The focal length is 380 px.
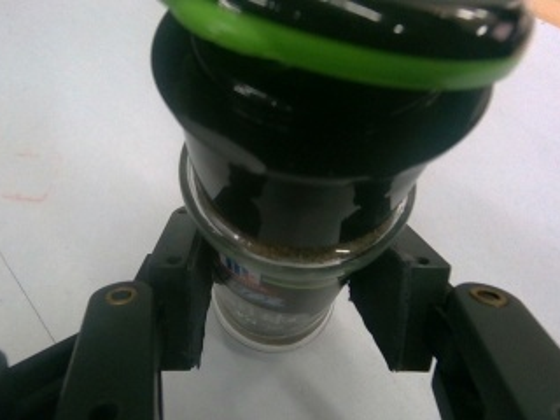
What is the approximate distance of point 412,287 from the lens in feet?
0.239

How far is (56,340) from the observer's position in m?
0.126

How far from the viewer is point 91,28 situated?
0.681 feet

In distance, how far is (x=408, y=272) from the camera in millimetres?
73

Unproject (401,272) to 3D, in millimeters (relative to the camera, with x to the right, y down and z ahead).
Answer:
(23, 12, 74)

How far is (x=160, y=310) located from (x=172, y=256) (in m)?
0.010

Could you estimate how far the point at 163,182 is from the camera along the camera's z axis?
6.33 inches

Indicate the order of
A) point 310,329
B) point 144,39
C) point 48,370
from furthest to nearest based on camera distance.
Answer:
1. point 144,39
2. point 310,329
3. point 48,370

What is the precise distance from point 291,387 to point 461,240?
8.8cm

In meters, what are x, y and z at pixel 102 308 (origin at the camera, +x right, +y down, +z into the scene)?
(-0.029, 0.016, 0.060)

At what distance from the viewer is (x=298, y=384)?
0.126 meters

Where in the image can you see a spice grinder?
(287, 263)

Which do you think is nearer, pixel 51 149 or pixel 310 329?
pixel 310 329

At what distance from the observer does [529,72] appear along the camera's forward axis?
8.28 inches

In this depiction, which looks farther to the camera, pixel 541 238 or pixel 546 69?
pixel 546 69

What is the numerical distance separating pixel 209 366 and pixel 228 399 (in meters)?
0.012

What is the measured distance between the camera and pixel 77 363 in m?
0.049

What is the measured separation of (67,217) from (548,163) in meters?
0.210
